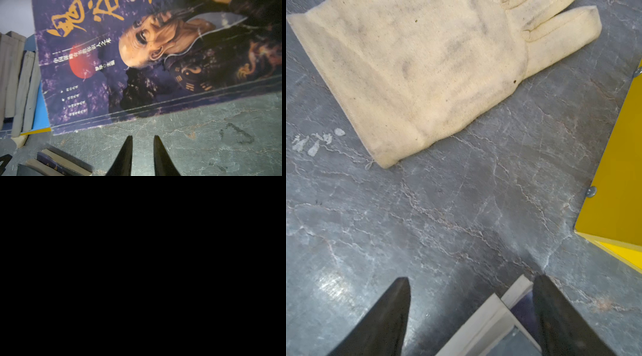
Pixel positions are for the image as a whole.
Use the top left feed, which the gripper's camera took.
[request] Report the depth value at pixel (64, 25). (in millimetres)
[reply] 106 millimetres, roughly.
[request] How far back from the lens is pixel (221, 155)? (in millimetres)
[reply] Its depth is about 183 millimetres.
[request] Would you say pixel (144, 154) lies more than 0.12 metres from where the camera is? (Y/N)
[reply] Y
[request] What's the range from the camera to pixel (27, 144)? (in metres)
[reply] 0.373 metres.
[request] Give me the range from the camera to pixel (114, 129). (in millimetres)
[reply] Pixel (114, 129) sits about 265 millimetres away.
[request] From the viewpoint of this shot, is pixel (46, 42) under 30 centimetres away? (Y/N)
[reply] Y
